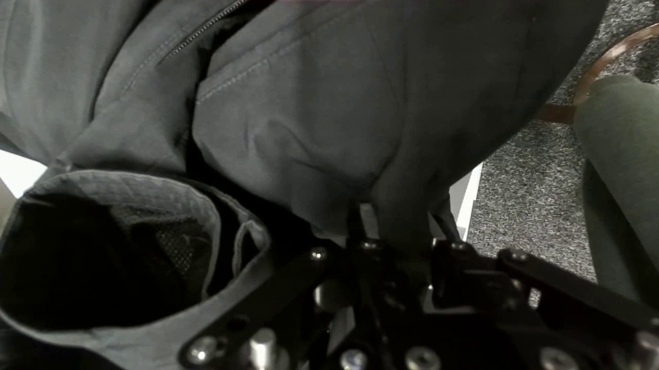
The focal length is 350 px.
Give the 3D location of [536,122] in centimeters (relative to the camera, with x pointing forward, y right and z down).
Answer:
(78.6, 47.4, -13.8)

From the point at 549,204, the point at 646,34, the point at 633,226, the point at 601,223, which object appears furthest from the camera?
the point at 549,204

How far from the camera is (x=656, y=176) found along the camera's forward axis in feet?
0.935

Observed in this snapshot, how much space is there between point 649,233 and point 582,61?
1.905ft

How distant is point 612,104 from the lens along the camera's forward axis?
376 mm

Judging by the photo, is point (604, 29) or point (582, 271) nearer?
point (604, 29)

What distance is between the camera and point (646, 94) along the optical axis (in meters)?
0.368

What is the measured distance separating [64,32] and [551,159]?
3.020ft

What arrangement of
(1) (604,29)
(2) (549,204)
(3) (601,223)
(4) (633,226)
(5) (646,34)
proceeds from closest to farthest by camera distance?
(4) (633,226) → (3) (601,223) → (5) (646,34) → (1) (604,29) → (2) (549,204)

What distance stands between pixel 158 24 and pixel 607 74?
2.695 ft

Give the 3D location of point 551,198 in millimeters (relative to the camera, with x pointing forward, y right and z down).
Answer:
(871, 561, 34)

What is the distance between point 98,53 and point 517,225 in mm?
1020

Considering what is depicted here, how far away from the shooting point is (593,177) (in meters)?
0.367

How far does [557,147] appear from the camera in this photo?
2.625 feet

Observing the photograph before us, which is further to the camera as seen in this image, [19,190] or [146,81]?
[19,190]

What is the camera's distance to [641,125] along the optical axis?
1.091 feet

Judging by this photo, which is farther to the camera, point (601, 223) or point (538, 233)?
point (538, 233)

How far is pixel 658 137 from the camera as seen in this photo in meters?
0.314

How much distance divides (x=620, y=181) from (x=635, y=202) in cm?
3.1

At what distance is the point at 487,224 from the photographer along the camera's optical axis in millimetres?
990

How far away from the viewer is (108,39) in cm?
16.7

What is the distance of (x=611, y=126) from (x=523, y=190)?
579 millimetres

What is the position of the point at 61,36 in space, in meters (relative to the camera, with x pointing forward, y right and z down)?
(0.172, -0.128, -0.072)
